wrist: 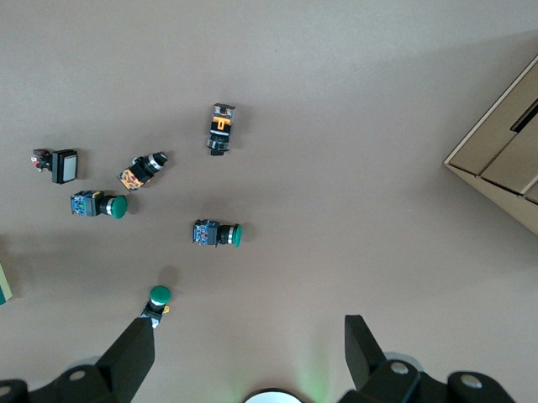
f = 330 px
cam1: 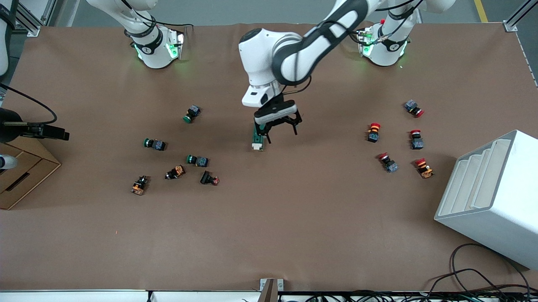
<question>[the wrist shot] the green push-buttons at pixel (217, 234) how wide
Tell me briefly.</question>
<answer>Roughly 40 millimeters.</answer>
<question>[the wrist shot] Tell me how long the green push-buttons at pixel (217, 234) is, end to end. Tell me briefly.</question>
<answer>Around 82 millimeters, longest side.</answer>
